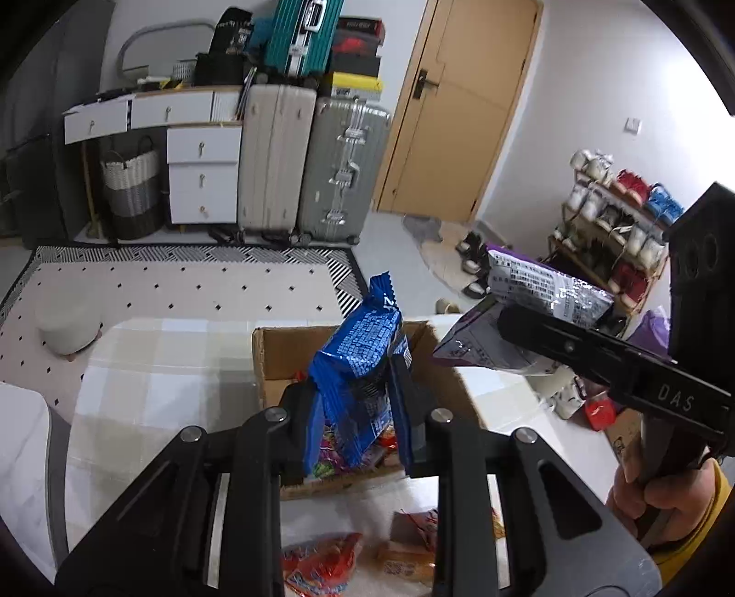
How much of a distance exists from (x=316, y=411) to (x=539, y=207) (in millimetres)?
2670

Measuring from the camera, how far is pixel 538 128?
76.19 inches

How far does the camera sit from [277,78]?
1089 mm

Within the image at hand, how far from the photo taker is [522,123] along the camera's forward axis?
210.8 centimetres

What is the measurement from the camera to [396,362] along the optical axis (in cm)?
11.5

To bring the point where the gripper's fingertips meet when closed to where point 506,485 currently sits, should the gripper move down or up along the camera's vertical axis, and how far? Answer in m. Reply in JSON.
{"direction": "down", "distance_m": 0.023}

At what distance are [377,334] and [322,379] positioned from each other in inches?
1.25

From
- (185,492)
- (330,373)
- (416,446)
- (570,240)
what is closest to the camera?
(185,492)

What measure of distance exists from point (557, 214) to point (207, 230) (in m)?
2.641

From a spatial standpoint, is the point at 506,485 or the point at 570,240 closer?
the point at 506,485

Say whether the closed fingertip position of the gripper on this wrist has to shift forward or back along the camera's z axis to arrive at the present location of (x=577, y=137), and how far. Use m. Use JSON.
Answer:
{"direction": "forward", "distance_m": 1.419}

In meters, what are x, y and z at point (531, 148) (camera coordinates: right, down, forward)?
(1.615, -1.337, 2.072)

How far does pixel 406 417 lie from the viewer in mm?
83

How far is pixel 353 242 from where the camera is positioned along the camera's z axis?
1.777 metres

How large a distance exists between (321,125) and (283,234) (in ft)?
2.262

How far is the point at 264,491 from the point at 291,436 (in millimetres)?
24

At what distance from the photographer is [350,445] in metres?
0.121

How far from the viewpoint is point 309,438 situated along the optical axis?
0.249 feet

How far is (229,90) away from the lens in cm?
100.4

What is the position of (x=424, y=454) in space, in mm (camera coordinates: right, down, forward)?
(18, 48, 70)

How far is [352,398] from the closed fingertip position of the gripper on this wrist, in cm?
2.0

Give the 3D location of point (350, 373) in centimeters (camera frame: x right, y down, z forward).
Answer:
(-0.4, 3.4, 11.1)

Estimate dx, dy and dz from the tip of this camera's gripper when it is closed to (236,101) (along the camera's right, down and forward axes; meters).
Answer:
(-0.611, -0.958, 0.925)

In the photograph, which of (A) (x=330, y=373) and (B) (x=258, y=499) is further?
(A) (x=330, y=373)

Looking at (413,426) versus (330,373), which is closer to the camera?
(413,426)

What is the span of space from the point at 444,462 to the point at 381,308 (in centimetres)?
8.3

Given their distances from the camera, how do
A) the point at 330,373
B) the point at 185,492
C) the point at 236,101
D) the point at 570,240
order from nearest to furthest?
the point at 185,492 → the point at 330,373 → the point at 236,101 → the point at 570,240
